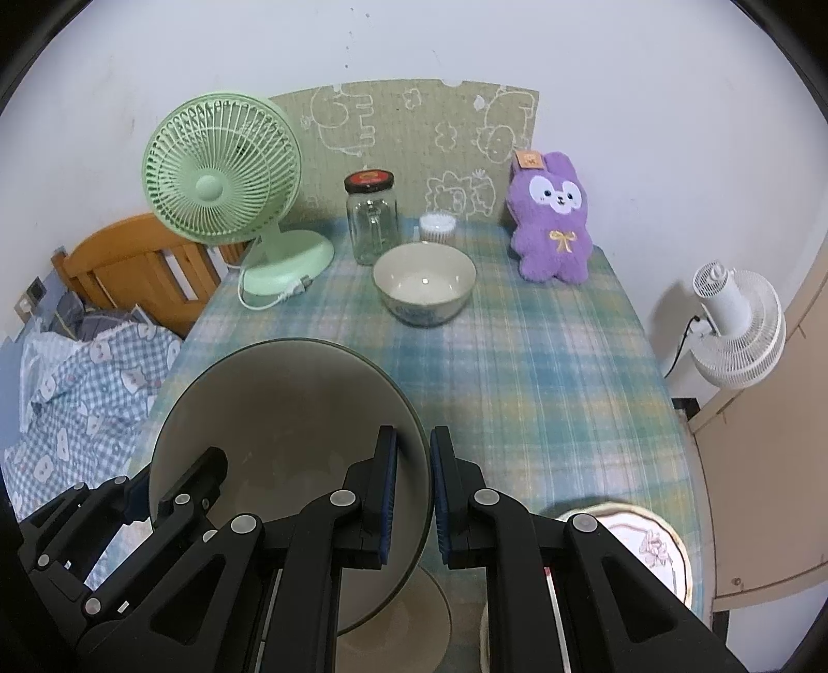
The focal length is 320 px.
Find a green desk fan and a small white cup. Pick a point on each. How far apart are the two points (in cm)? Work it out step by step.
Green desk fan: at (226, 180), depth ≈ 27.2 cm
Small white cup: at (437, 228), depth ≈ 43.1 cm
Offset across the image ≈ 24.2 cm
Depth offset = 43.1 - 27.2 = 15.9 cm
Total distance = √(offset across the image² + depth offset²) = √(24.2² + 15.9²) = 29.0 cm
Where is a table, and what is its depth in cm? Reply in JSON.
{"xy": [517, 362], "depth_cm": 36.6}
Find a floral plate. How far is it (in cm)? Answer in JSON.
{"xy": [651, 547], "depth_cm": 18.0}
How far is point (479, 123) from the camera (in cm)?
40.7
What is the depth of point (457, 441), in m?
0.309
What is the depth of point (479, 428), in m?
0.317
